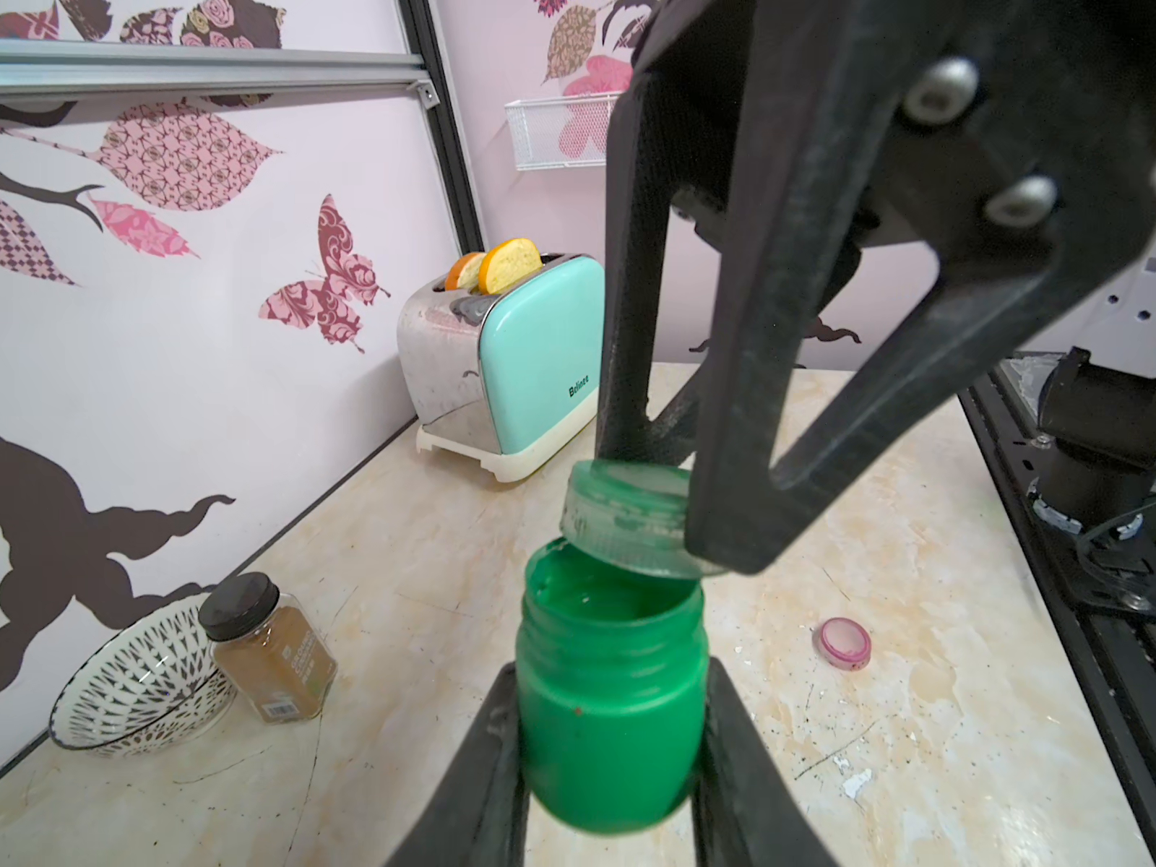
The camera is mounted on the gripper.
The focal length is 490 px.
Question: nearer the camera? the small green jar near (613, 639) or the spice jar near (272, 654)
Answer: I'd say the small green jar.

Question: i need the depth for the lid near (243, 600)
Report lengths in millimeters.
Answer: Looks like 324 mm.

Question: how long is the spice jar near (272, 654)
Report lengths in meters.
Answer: It's 0.113 m long.

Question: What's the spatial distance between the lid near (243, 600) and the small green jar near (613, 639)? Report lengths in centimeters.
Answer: ~36.3 cm

